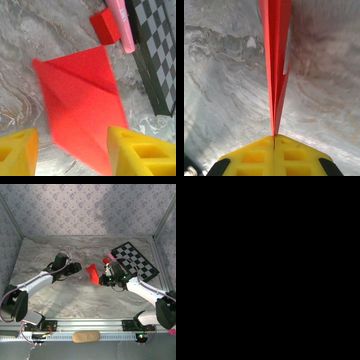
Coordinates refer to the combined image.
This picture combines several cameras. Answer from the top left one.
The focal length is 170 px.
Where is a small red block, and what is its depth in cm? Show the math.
Location: (105, 26)
Edge pixels: (98, 12), (113, 43)
Apparent size = sqrt((113 - 98)^2 + (43 - 12)^2) = 34 px
Real size: about 6.2 cm
Depth = focal length * real size / apparent size = 170 * 6.2 / 34 = 31.0 cm
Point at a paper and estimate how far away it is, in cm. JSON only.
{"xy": [80, 94], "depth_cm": 19.0}
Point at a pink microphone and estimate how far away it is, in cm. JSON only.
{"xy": [119, 7], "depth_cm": 32.5}
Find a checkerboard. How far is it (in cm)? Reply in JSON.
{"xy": [158, 42], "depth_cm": 41.7}
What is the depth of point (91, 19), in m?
0.31
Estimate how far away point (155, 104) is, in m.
0.45
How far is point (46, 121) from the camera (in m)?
0.23
